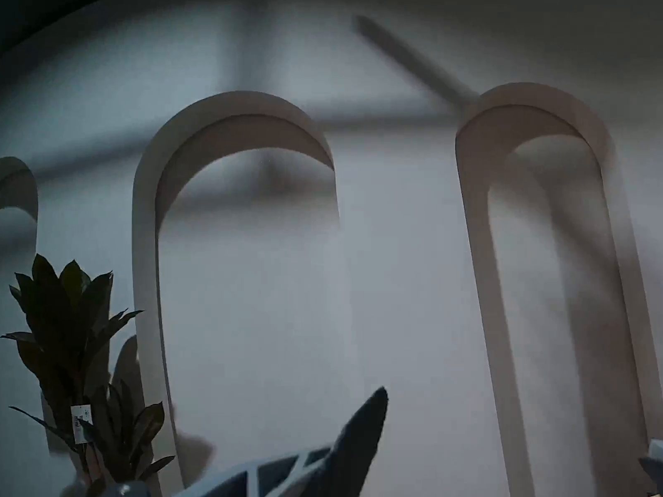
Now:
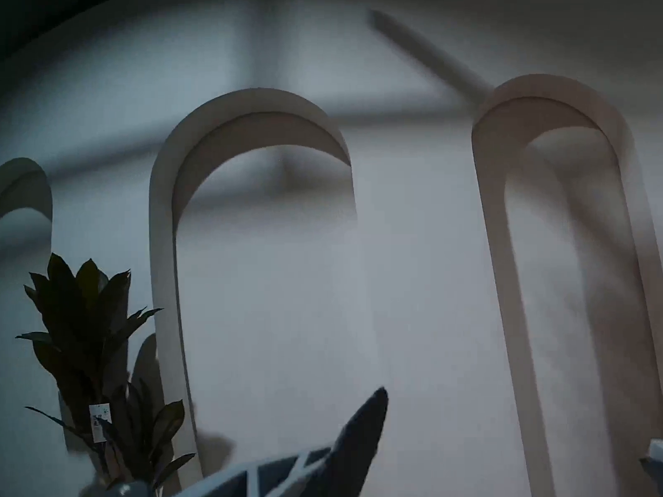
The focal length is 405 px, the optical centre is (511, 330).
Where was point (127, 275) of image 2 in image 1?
[109, 276]
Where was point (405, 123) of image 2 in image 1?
[389, 128]
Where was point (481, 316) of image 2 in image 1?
[463, 321]
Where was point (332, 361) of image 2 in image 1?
[313, 365]
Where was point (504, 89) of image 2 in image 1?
[489, 96]
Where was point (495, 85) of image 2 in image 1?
[480, 93]
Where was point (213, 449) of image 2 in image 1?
[192, 451]
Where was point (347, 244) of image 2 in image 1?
[330, 248]
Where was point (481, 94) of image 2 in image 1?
[466, 101]
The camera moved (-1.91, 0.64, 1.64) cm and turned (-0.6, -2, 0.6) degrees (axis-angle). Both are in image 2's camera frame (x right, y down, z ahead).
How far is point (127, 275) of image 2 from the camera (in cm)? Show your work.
Same point in image 1: (109, 276)
Lens distortion: too large to triangulate
Depth ≈ 112.3 cm
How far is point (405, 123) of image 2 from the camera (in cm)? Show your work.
Same point in image 1: (389, 128)
Lens distortion: too large to triangulate
Depth ≈ 159.2 cm
